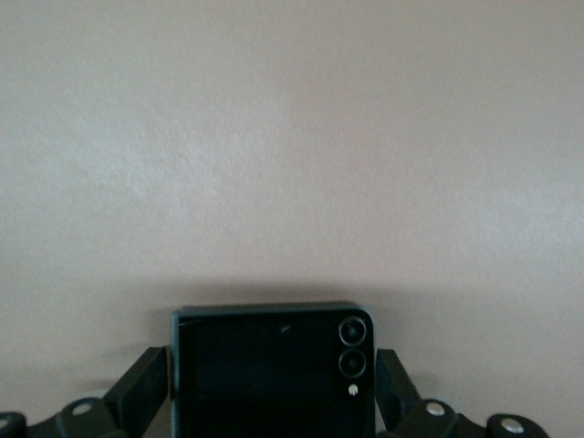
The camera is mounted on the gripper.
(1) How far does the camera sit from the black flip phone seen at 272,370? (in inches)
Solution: 5.4 inches
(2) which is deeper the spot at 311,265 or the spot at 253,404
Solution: the spot at 311,265
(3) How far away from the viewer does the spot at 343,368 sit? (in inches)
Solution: 5.5 inches
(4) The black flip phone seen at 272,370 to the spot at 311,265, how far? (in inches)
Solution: 1.8 inches
